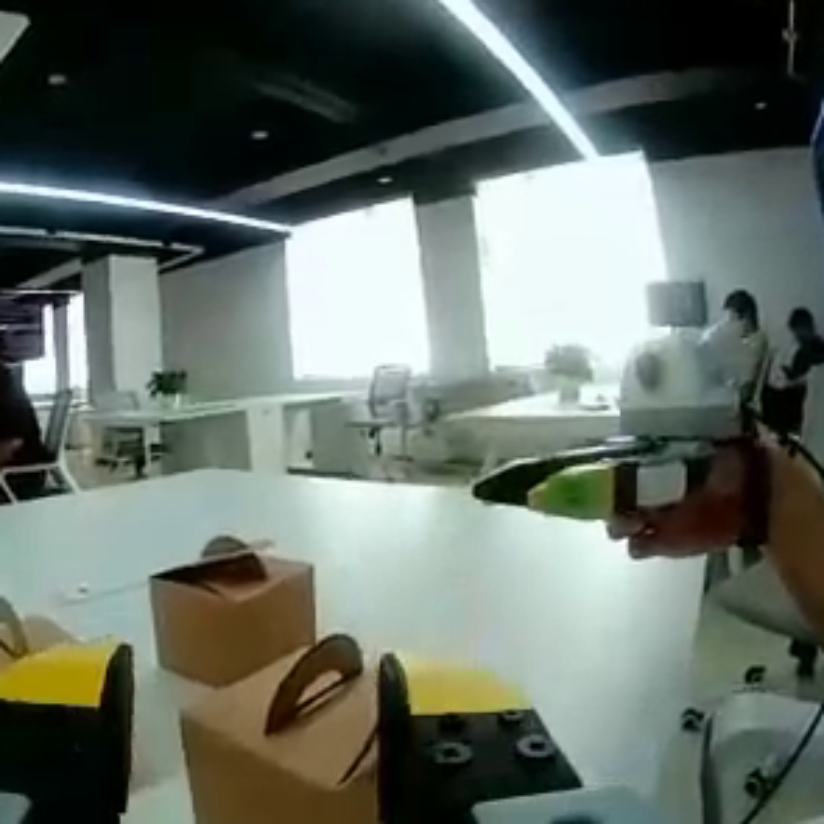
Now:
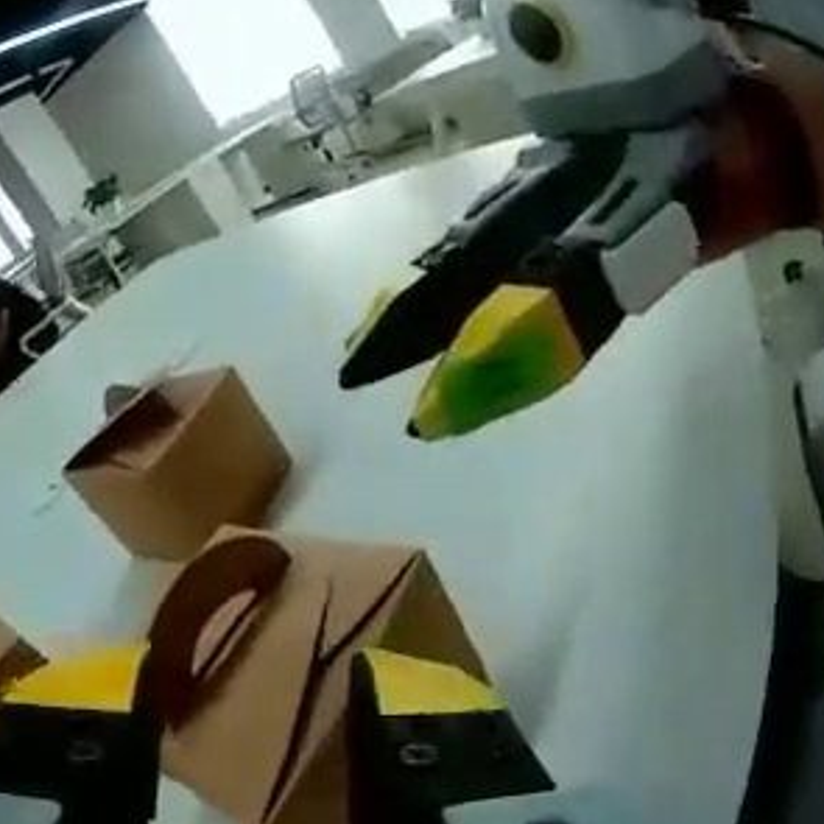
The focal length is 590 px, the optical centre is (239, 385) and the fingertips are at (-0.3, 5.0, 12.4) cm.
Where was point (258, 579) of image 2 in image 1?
[345, 668]
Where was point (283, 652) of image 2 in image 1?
[344, 725]
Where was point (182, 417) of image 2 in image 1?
[269, 581]
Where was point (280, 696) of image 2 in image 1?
[334, 759]
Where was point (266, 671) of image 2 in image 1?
[328, 736]
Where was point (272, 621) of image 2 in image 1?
[341, 701]
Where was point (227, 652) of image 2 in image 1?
[303, 713]
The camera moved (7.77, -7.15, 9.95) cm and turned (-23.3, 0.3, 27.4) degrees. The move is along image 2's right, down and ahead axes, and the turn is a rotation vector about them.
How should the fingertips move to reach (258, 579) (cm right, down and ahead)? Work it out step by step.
Match in image 1: (345, 668)
Lens distortion: too large to triangulate
Estimated depth ≈ 18.4 cm
Right of the camera ≈ 0.6 cm
Down from the camera ≈ 6.3 cm
Offset = (right, down, depth) − fingertips = (0.6, 6.3, 18.4) − (-0.3, 5.0, 12.4) = (0.9, 1.3, 6.0) cm
Between the fingers? no
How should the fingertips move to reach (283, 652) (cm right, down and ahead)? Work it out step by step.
Match in image 1: (344, 725)
Lens distortion: too large to triangulate
Estimated depth ≈ 16.0 cm
Right of the camera ≈ 1.3 cm
Down from the camera ≈ 7.8 cm
Offset = (right, down, depth) − fingertips = (1.3, 7.8, 16.0) − (-0.3, 5.0, 12.4) = (1.6, 2.8, 3.6) cm
Between the fingers? no
